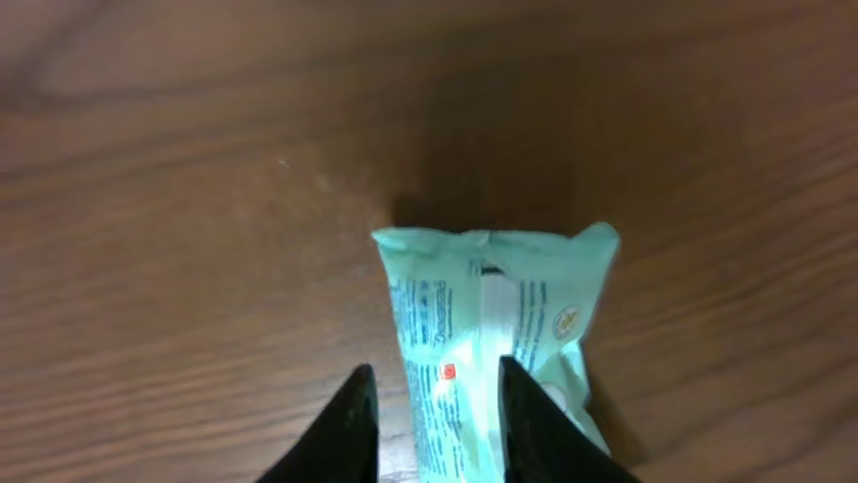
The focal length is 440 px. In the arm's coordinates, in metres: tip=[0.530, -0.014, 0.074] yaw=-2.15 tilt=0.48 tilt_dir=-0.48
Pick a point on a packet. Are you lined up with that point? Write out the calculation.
Packet: pixel (488, 324)
Spot straight below the gripper: (432, 353)
Offset right in the image ~ 0.019 m
Offset up in the image ~ 0.010 m
Image right, in the arm's axes = (cos(yaw), sin(yaw)) = (cos(-2.15), sin(-2.15)) = (-0.547, -0.837)
Image up, in the arm's axes = (-sin(yaw), cos(yaw)) = (0.837, -0.547)
Move = offset right * image right + offset up * image up = 0.019 * (-0.547, -0.837) + 0.010 * (0.837, -0.547) = (-0.002, -0.021) m
Goal = tip + move = (0.530, -0.014) + (-0.002, -0.021) = (0.528, -0.035) m
Distance to move = sqrt((-0.002)**2 + (-0.021)**2) = 0.021 m
Lined up (within 0.02 m)? 0.021 >= 0.02, so no
